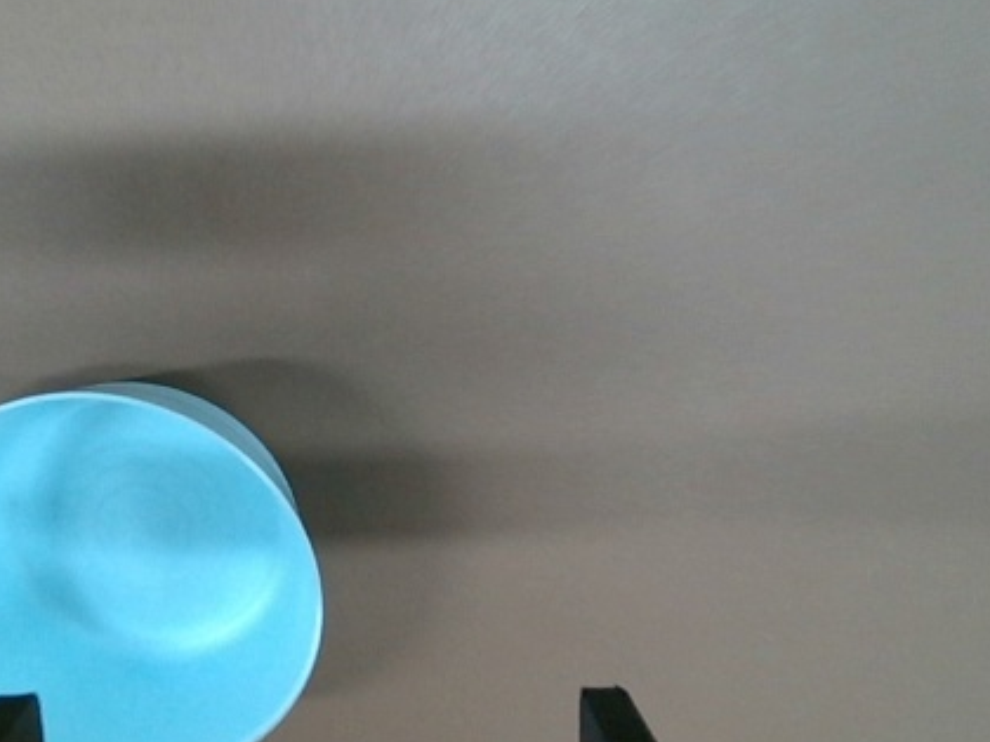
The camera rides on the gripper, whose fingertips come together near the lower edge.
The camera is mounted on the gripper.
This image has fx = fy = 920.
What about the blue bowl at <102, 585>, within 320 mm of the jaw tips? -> Yep
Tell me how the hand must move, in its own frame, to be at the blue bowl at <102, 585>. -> Left 75 mm, down 21 mm, forward 128 mm
